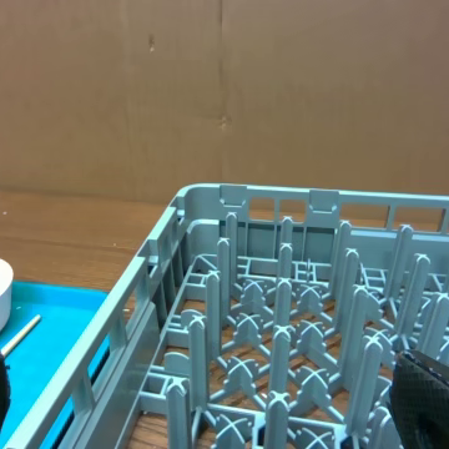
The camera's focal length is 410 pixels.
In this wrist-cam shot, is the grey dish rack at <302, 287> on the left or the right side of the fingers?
Right
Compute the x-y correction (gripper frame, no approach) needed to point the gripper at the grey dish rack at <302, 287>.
9.8 centimeters to the right, then 14.6 centimeters down
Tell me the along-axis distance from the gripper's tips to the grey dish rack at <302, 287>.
25.6 centimeters
